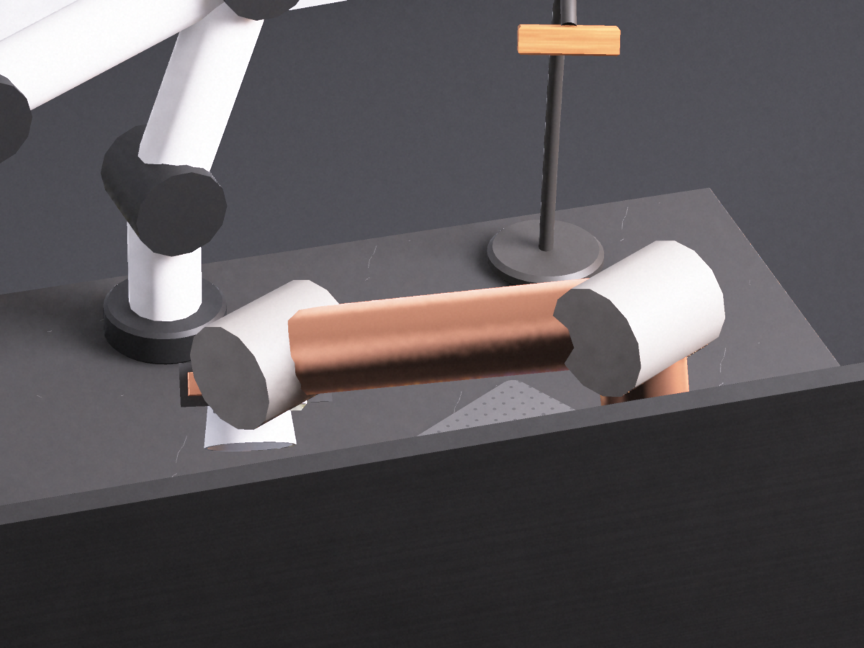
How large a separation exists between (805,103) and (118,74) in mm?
1036

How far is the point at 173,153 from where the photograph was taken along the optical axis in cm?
348.0

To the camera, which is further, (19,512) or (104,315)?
(104,315)

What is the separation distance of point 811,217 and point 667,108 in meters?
0.358

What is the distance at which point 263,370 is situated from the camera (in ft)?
9.336

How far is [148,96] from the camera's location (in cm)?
573.6

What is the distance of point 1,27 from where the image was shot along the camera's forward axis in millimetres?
5787

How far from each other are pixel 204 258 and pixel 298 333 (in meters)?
2.510

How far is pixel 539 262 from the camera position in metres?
3.705

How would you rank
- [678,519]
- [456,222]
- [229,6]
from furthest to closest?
1. [456,222]
2. [229,6]
3. [678,519]

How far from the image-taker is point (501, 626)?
260.2 centimetres

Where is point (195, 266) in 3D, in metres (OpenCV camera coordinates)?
(-0.219, -0.053, 3.558)

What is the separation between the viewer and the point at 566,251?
372.2 cm

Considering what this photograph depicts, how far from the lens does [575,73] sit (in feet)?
19.124

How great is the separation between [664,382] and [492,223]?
1.039m

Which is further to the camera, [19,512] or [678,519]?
[678,519]

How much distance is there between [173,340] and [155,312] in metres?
0.034

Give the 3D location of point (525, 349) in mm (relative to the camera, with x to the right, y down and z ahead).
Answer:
(68, 19, 2788)

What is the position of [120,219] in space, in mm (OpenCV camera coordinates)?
(-442, -148, 5442)

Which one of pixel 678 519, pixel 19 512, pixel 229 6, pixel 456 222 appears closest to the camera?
pixel 19 512

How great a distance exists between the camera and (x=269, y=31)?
19.397 feet

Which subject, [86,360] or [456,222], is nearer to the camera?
[86,360]

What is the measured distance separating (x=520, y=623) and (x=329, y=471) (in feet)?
0.677
